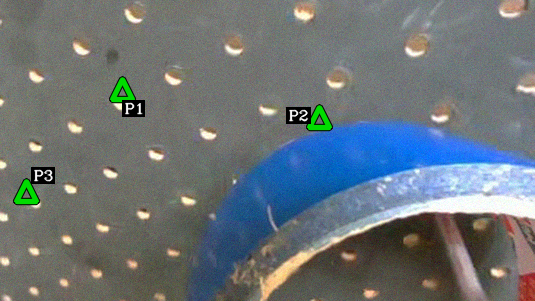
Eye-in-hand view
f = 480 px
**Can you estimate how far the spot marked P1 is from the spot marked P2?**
Looks like 5.5 centimetres.

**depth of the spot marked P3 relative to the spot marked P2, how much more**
by 2.9 centimetres

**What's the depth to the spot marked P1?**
Close to 13.3 centimetres.

